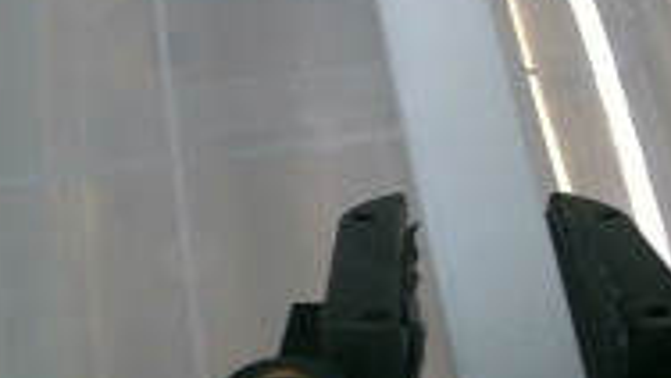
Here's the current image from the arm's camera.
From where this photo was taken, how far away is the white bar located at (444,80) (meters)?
0.103 m
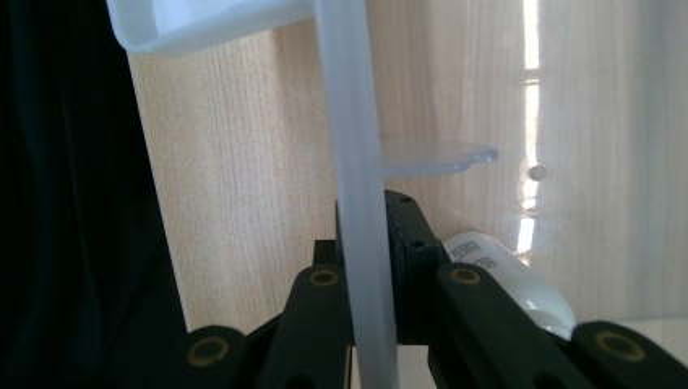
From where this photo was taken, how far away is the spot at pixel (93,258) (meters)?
0.180 m
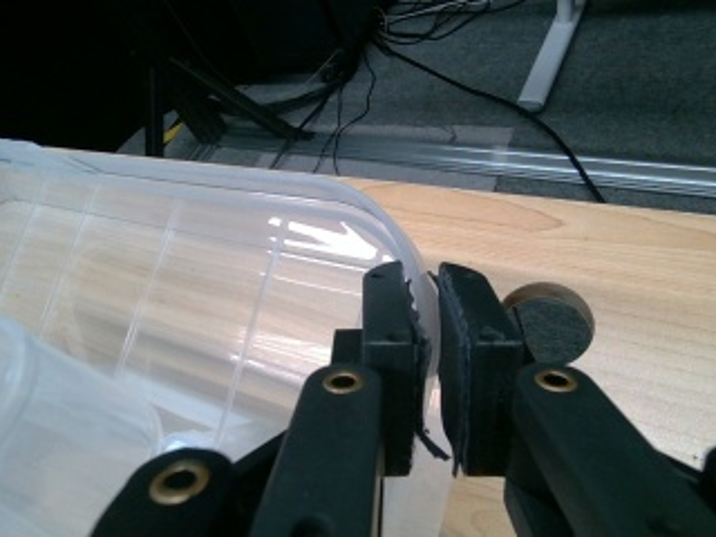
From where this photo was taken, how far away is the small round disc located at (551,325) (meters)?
0.259 m
